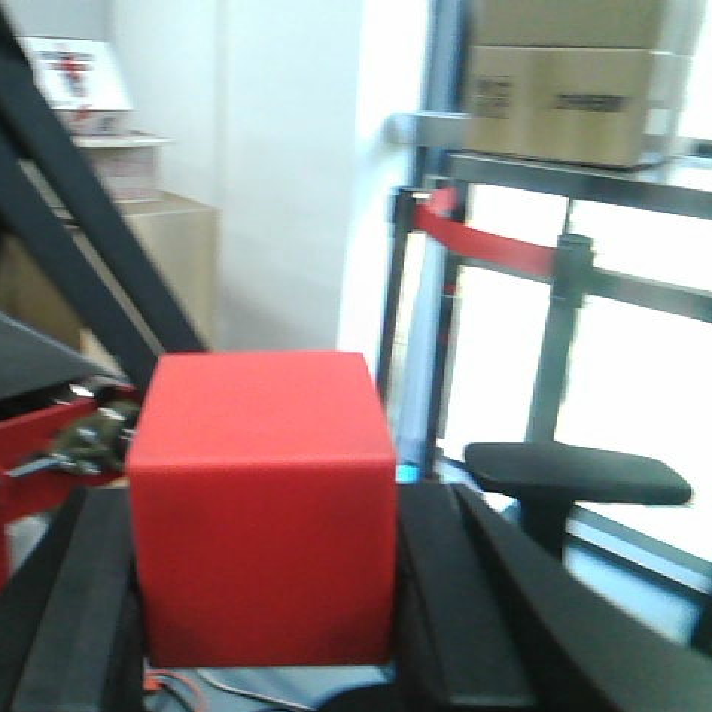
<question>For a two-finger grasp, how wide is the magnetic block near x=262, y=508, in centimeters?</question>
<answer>3.3 centimeters.</answer>
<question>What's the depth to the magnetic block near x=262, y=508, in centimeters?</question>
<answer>9.1 centimeters.</answer>
